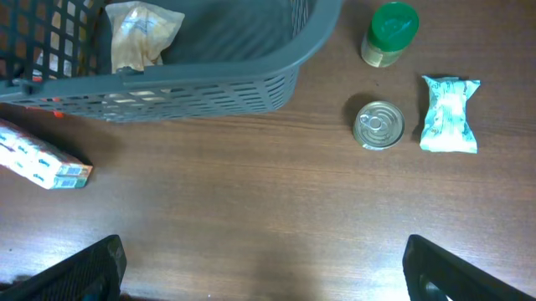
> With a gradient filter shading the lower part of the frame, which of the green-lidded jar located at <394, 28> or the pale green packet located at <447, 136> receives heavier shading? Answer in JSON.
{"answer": "the pale green packet"}
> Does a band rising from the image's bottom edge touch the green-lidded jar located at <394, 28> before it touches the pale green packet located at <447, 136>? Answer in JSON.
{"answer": "no"}
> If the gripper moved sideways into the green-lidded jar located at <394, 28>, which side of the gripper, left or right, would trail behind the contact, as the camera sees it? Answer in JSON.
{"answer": "left"}
